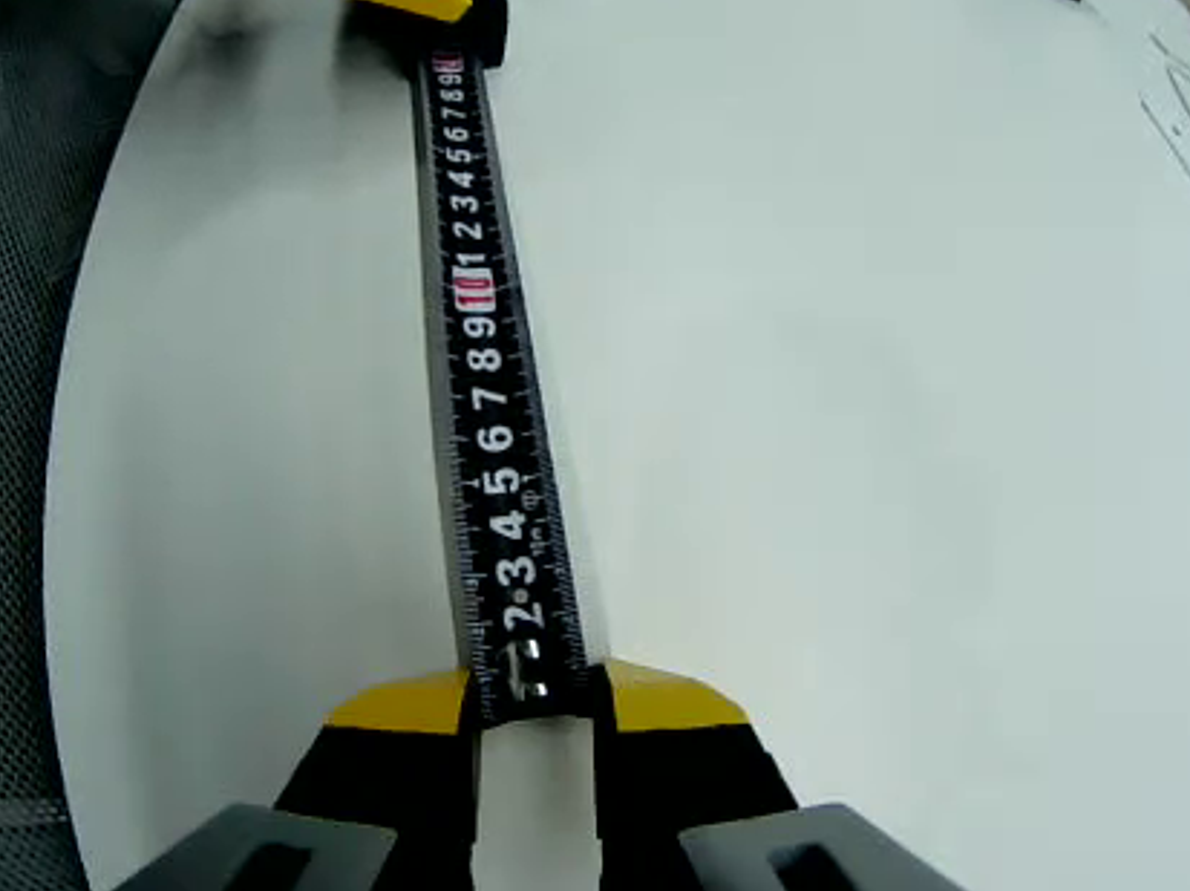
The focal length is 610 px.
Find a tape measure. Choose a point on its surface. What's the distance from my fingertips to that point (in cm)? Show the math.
Where the fingertips would meet: pixel (536, 661), depth ≈ 12.5 cm
Tape measure: pixel (511, 575), depth ≈ 12.2 cm
Forward = object depth − fingertip depth = 12.2 − 12.5 = -0.3 cm
Right of the fingertips ≈ -0.5 cm
Down from the fingertips ≈ -2.2 cm
Distance = √(forward² + right² + down²) = √((-0.3)² + (-0.5)² + (-2.2)²) = 2.3 cm
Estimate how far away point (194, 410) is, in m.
0.156
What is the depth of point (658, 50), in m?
0.204
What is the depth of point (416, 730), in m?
0.081
